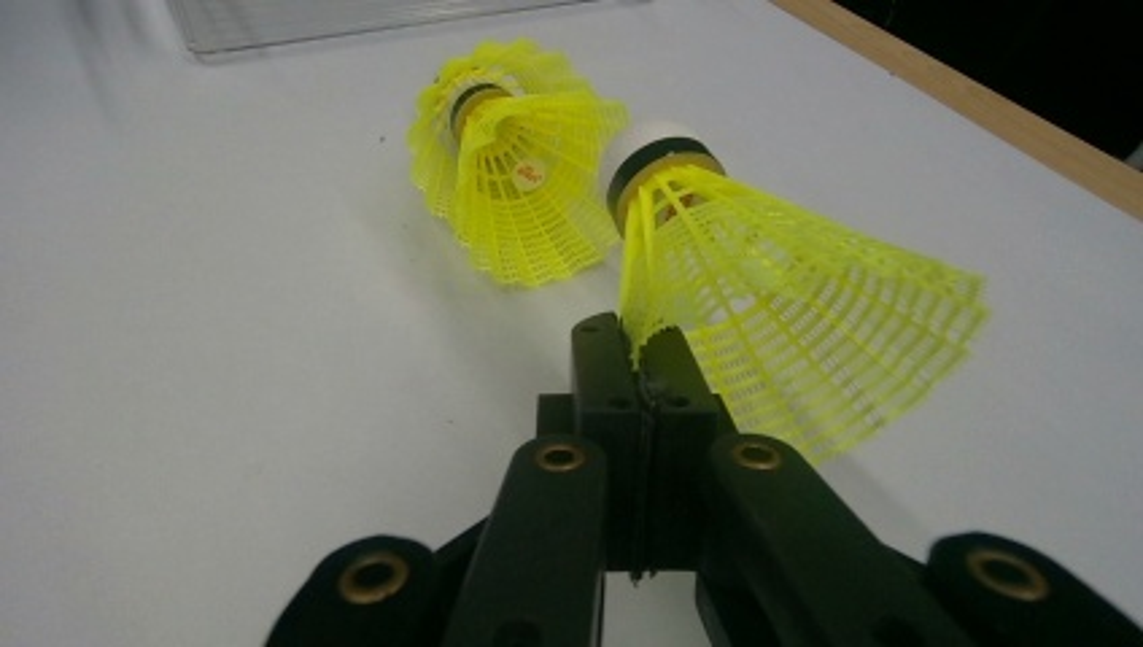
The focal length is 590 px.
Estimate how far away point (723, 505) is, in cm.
6.6
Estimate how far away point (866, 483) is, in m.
0.17
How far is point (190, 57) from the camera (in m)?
0.26
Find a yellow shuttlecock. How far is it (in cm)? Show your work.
Pixel: (513, 128)
Edges: (505, 280), (525, 41)
Span in the image = √((525 − 505)² + (280 − 41)²) = 240 px
Physical span ≈ 7.5 cm
Depth = focal length × physical span / span in the image = 590 × 7.5 / 240 = 18.4 cm
